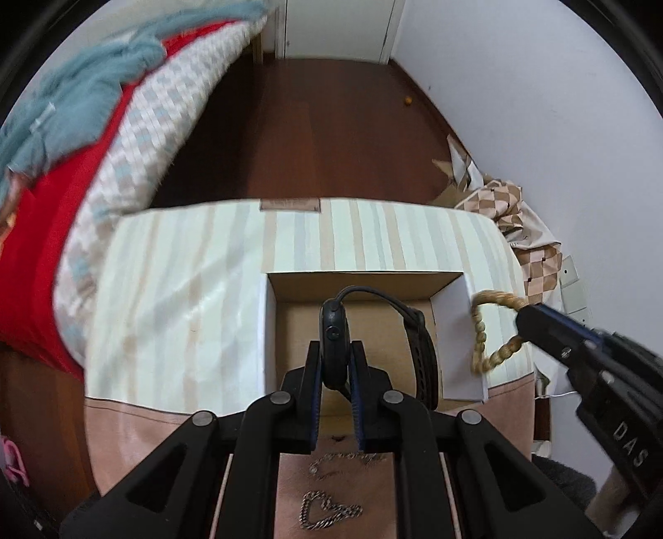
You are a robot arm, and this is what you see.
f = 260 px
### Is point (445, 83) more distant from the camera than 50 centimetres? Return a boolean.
true

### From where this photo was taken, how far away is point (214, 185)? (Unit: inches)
From the viewpoint of this photo, point (214, 185) is 32 inches away.

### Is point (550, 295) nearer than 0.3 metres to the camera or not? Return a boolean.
false

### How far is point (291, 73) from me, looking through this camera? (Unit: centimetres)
Point (291, 73) has a depth from the camera of 126 centimetres.

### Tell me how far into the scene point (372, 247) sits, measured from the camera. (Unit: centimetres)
Looking through the camera, point (372, 247) is about 28 centimetres away.

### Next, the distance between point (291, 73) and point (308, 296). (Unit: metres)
The direct distance between point (291, 73) and point (308, 296) works out to 1.75 metres.

